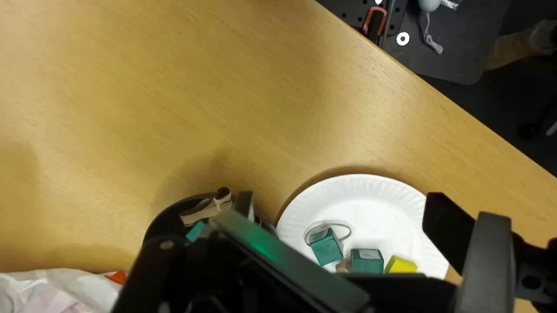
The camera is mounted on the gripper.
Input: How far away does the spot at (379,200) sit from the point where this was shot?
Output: The camera is 39.9 centimetres from the spot at (379,200).
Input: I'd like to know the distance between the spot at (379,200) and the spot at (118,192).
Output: Roughly 34.5 centimetres.
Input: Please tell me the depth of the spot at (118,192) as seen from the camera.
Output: I'd say 43.3 centimetres.
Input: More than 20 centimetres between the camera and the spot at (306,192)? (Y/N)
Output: Y
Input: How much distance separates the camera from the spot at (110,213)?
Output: Looks like 44.2 centimetres.
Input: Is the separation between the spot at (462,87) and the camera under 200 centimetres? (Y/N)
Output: Y
